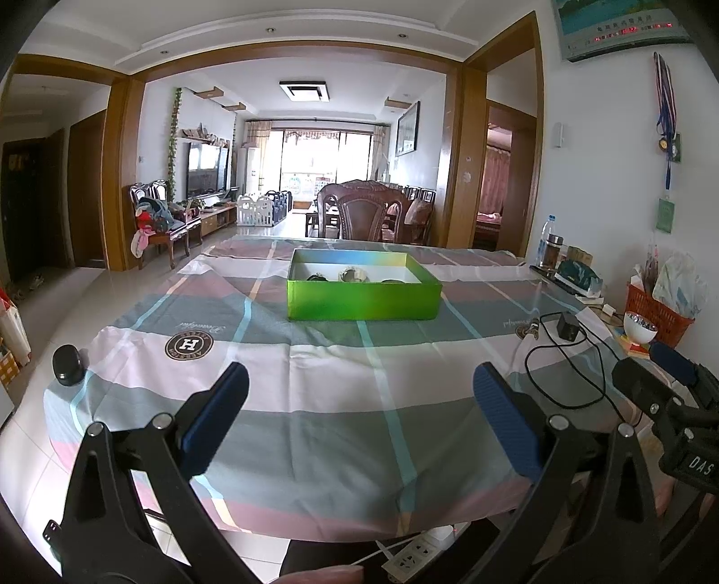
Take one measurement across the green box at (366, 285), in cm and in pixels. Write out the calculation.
Real size ~ 27.2 cm
Opposite edges: (286, 284), (441, 286)
Size in pixels = sqrt((441 - 286)**2 + (286 - 284)**2) = 155 px
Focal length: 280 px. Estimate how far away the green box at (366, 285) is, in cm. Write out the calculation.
Distance = focal length * real size / size in pixels = 280 * 27.2 / 155 = 49.1 cm
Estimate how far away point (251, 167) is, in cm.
509.8
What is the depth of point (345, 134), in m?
4.927
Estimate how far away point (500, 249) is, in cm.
340.8
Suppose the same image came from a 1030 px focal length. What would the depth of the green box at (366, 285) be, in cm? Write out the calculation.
Distance = focal length * real size / size in pixels = 1030 * 27.2 / 155 = 180.7 cm
